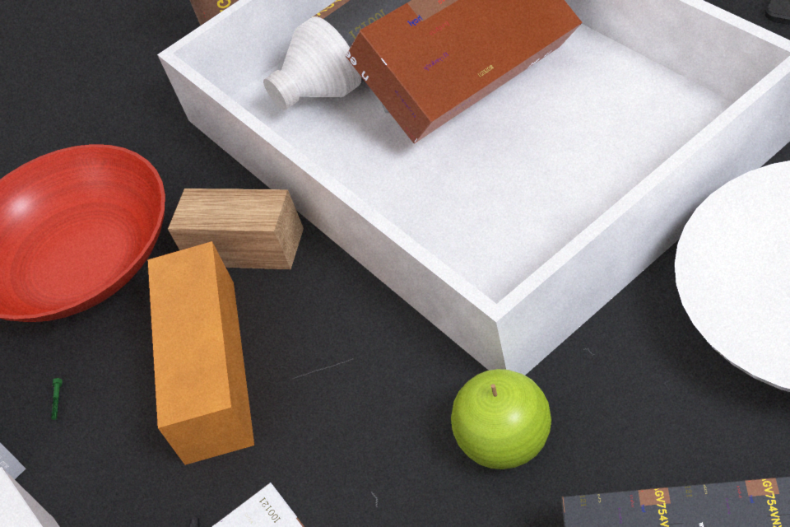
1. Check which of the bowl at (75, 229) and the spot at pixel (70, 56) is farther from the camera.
the spot at pixel (70, 56)
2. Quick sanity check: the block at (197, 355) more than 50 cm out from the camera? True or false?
true
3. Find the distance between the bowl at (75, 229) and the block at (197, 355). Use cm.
~22.6 cm
